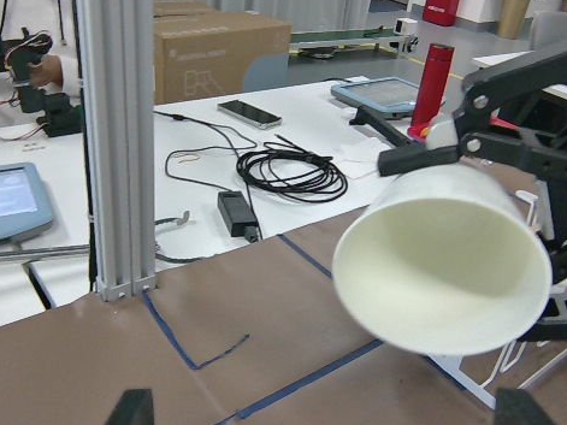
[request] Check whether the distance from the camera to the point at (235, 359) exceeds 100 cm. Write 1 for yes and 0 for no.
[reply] 0
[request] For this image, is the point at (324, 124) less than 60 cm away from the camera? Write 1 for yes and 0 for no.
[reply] 0
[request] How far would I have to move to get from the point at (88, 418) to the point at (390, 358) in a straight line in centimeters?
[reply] roughly 31.6 cm
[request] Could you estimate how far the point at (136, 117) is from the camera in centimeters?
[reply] roughly 55.8 cm
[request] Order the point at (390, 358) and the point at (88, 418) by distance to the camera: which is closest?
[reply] the point at (88, 418)
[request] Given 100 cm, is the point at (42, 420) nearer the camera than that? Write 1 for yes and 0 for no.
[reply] 1
